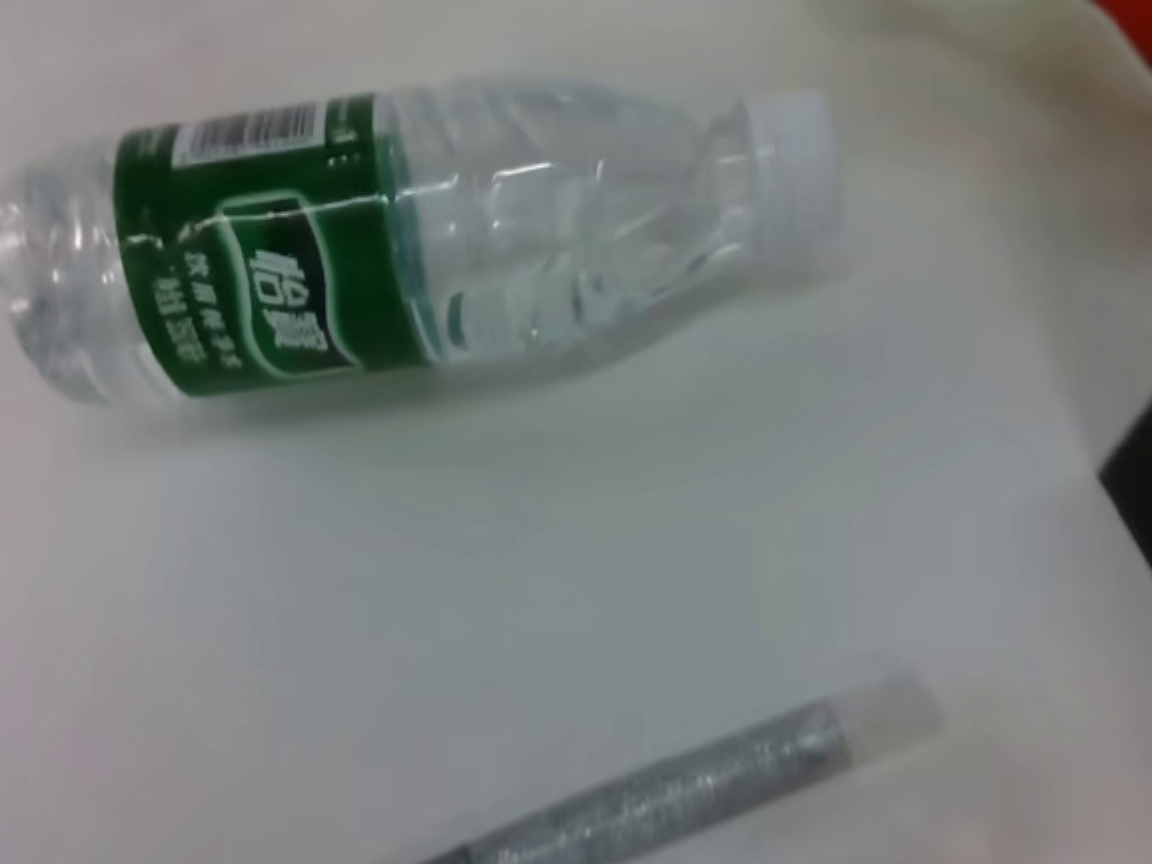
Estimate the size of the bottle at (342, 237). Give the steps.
True size ≈ 17.3 cm
Opposite edges: (1, 280), (835, 177)
Apparent size = √((835 - 1)² + (280 - 177)²) = 840 px
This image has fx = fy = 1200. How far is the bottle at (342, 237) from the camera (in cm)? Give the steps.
Distance from the camera = focal length × true size / apparent size = 1200 × 17.3 / 840 = 24.7 cm
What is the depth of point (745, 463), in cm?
27.7
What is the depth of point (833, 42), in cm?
32.5
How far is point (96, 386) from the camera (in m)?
0.25
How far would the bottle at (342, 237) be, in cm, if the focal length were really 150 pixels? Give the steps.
Distance from the camera = focal length × true size / apparent size = 150 × 17.3 / 840 = 3.1 cm
